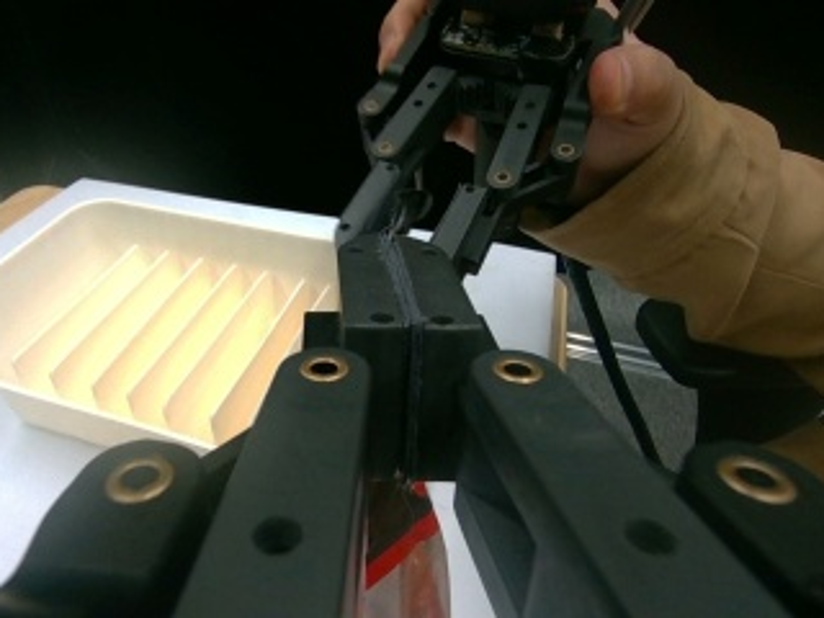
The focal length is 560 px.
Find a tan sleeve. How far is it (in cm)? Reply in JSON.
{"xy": [742, 230], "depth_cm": 27.0}
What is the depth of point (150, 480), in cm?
6.0
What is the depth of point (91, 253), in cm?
40.5
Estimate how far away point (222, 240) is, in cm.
37.8
